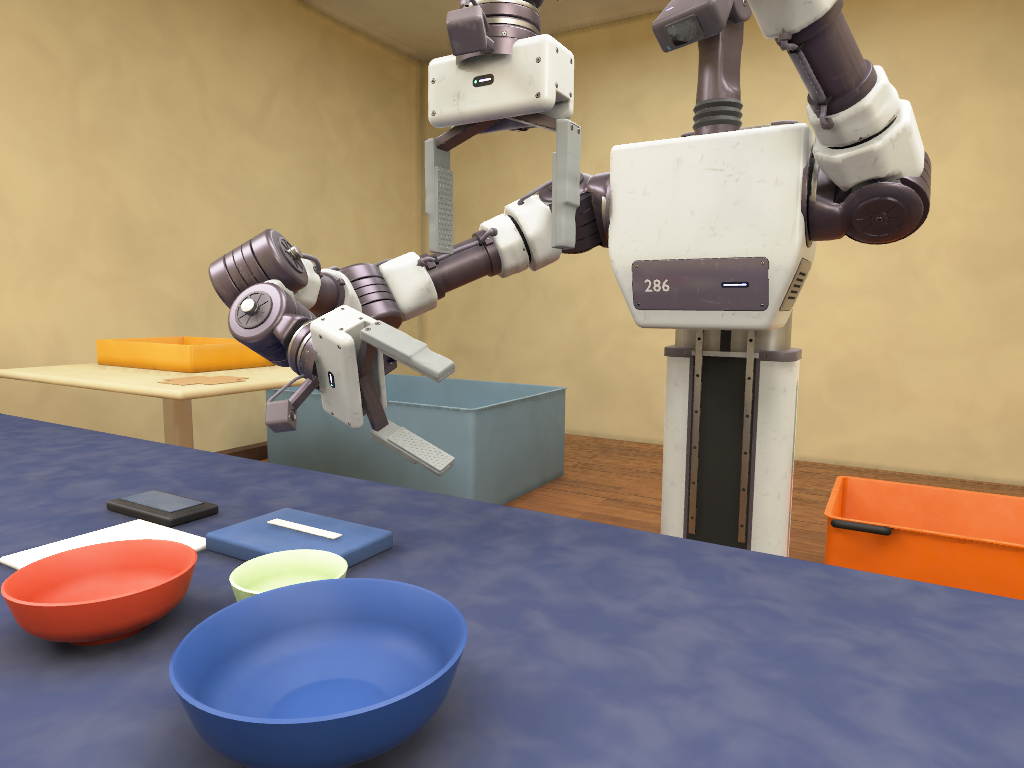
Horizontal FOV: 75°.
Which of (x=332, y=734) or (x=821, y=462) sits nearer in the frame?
(x=332, y=734)

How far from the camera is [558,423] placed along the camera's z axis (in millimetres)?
3788

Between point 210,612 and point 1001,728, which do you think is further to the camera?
point 210,612

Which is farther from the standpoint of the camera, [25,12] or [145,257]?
[145,257]

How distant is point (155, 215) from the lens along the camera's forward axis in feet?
12.00

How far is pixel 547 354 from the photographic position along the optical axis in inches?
204.46

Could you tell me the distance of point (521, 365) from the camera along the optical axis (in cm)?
532.0

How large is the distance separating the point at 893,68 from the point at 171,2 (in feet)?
13.55

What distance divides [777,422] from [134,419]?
3.60 m

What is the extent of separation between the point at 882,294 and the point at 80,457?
4232 mm

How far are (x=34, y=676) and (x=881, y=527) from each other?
194.5 centimetres

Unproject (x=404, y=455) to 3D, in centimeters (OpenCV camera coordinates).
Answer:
(-10.5, 7.0, 64.7)

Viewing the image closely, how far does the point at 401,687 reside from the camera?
0.39 meters

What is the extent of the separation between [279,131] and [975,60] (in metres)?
4.16

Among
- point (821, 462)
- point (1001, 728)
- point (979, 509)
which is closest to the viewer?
point (1001, 728)

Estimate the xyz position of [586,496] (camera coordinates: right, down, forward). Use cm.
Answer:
(39.1, 59.0, 346.9)

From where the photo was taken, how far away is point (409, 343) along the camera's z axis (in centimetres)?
57.7

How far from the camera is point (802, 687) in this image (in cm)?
41.4

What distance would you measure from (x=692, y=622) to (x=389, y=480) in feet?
9.53

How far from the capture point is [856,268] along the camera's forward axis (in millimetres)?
4071

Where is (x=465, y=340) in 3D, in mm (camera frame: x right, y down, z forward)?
(-391, -366, 5567)

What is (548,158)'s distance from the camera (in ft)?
16.50

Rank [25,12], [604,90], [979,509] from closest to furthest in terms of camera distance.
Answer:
[979,509], [25,12], [604,90]
